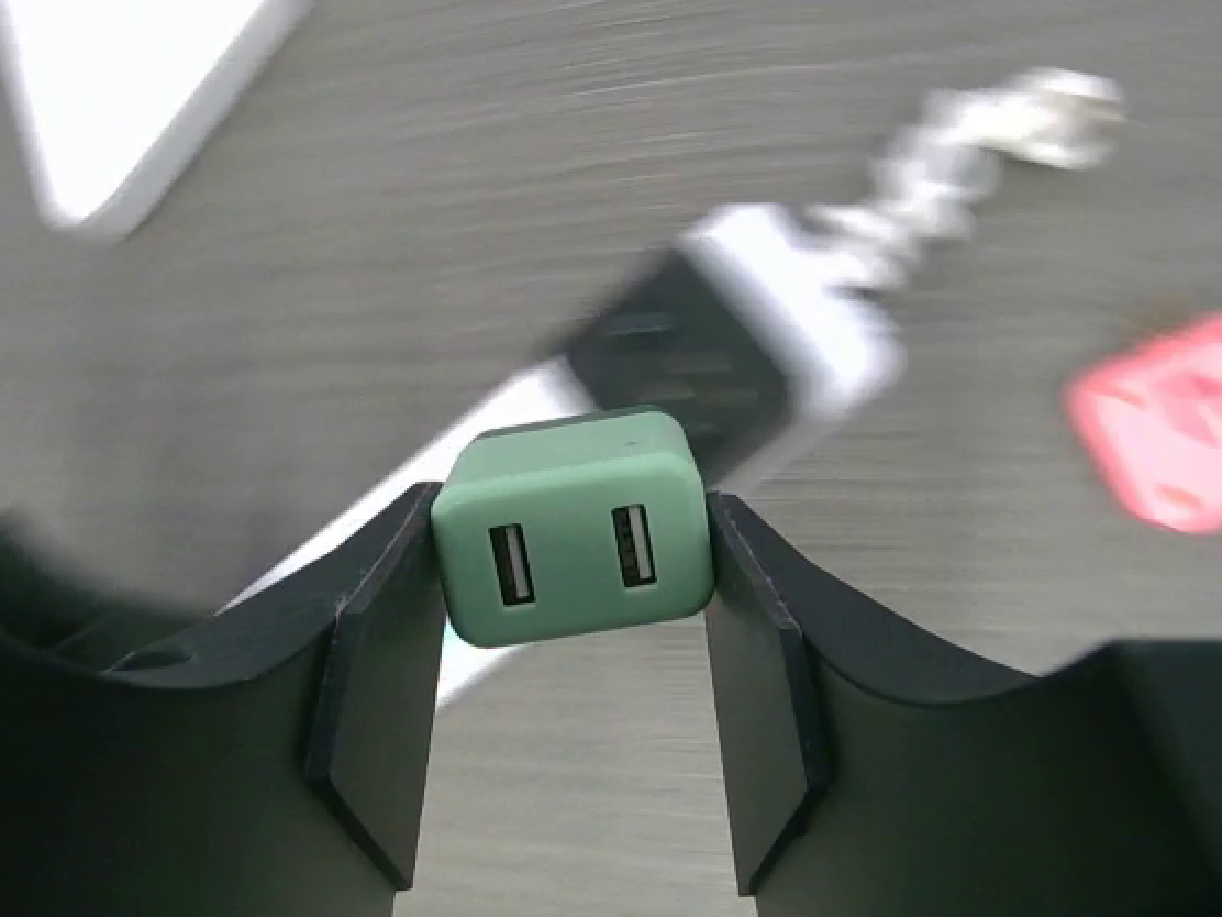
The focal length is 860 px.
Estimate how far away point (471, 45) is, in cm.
38.1
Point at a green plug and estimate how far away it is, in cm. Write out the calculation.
Location: (572, 513)
Edges: (435, 548), (706, 506)
Size in the image = √((706 − 435)² + (548 − 506)²) = 274 px
Actual size ≈ 4.0 cm
Distance from the camera = focal length × actual size / size in the image = 860 × 4.0 / 274 = 12.6 cm
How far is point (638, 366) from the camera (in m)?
0.250
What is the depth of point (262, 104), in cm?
40.4
